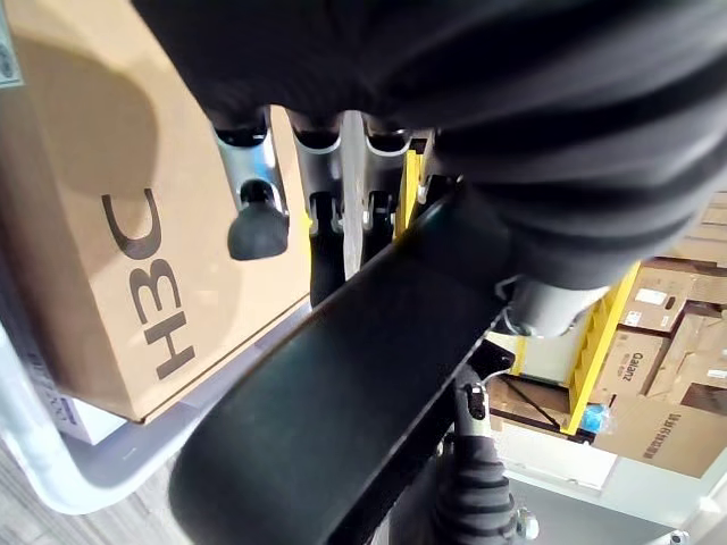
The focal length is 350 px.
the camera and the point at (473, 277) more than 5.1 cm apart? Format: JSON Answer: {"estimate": true}
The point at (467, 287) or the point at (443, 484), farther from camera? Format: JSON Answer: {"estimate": "point at (443, 484)"}
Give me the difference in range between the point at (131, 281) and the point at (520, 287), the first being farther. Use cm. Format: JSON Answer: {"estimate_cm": 20}
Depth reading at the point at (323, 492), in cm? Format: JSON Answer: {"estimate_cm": 8}
